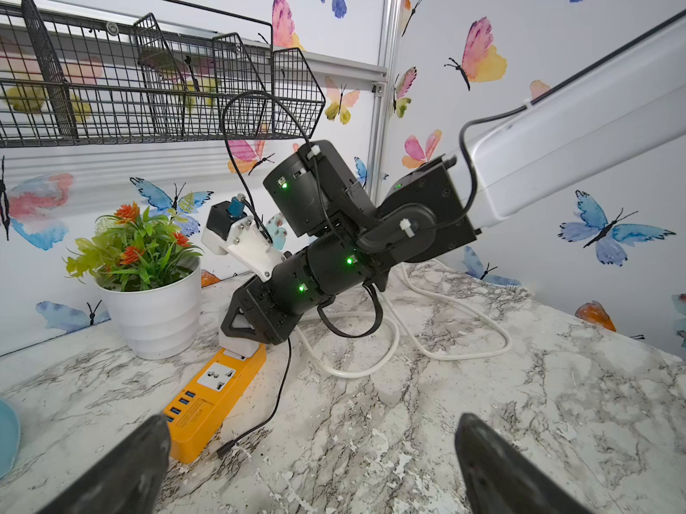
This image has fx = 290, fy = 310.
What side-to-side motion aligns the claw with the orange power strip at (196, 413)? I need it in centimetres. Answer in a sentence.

The side offset from the fingertips to the orange power strip at (196, 413) works out to 11.6 cm to the left.

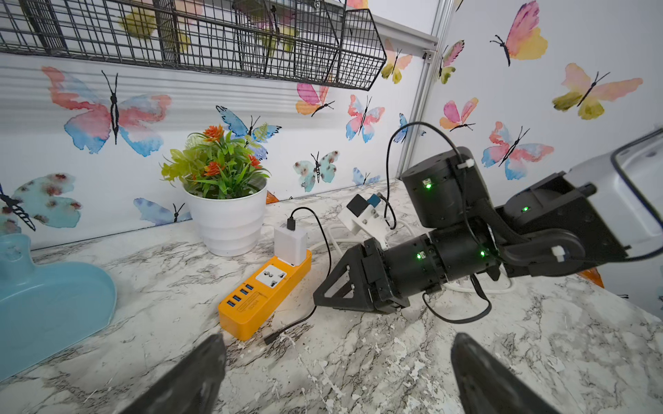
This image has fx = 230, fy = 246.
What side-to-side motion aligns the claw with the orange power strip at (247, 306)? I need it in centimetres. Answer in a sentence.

The side offset from the fingertips to the orange power strip at (247, 306) works out to 11.0 cm to the left.

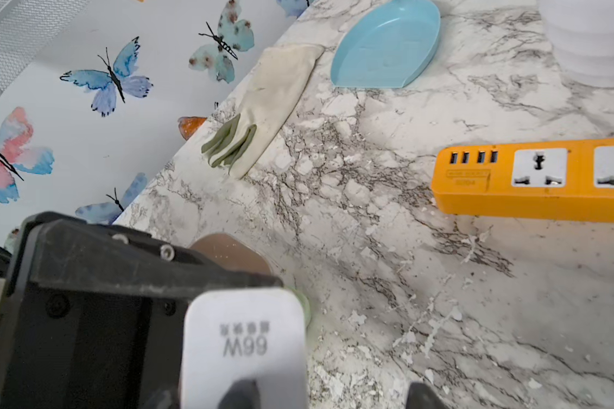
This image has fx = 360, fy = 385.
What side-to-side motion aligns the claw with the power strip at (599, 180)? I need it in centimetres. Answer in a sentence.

The side offset from the fingertips to the power strip at (599, 180) works out to 21.9 cm to the right.

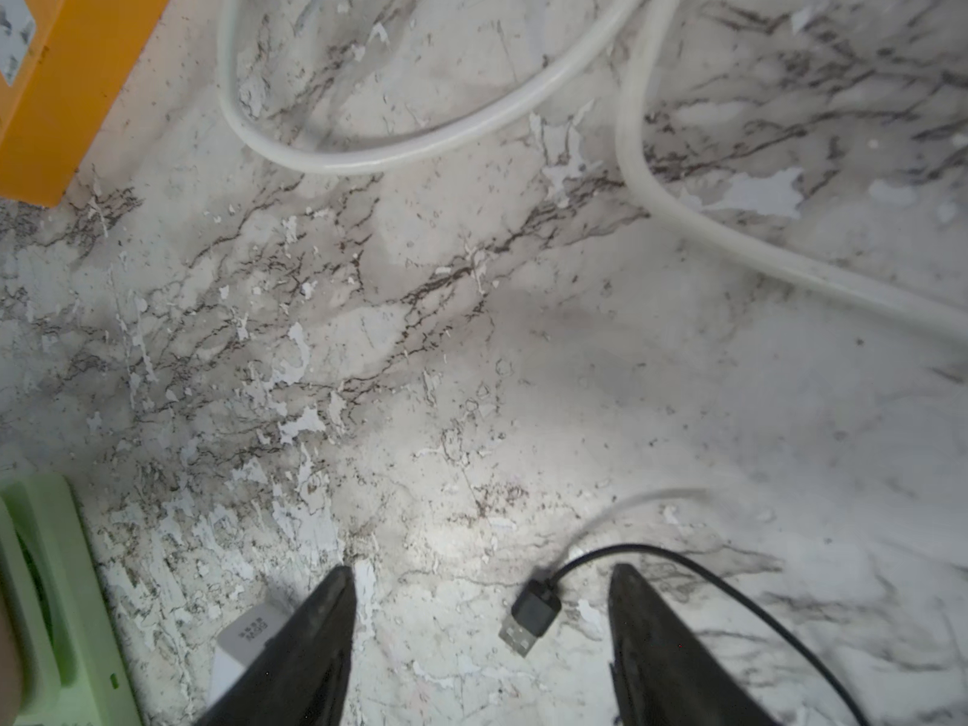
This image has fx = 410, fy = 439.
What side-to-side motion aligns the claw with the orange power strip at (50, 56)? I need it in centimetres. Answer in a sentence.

The side offset from the fingertips to the orange power strip at (50, 56) works out to 18.9 cm to the left.

